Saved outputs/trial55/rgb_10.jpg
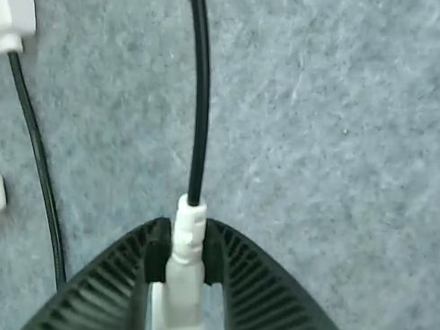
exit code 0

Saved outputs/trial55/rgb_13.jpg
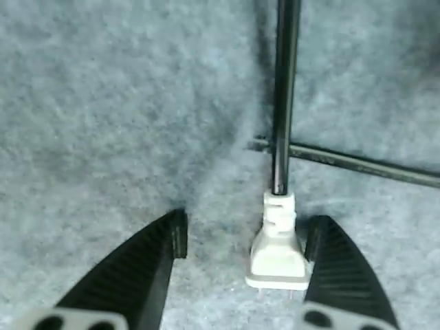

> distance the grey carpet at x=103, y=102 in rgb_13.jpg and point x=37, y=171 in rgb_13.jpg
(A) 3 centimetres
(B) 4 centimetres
(B)
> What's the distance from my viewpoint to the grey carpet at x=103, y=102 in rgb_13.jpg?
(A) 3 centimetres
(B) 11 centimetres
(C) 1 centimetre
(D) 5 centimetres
(B)
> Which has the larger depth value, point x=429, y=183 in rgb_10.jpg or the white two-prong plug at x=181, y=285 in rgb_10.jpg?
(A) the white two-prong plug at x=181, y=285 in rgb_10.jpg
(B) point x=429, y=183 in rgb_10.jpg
(B)
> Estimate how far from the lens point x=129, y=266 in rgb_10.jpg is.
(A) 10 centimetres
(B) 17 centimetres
(A)
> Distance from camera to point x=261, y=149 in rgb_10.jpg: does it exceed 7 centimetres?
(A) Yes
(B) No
(A)
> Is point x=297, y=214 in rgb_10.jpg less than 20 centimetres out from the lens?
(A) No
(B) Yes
(B)
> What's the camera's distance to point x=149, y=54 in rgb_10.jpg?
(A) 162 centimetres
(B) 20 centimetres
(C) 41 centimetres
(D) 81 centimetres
(B)
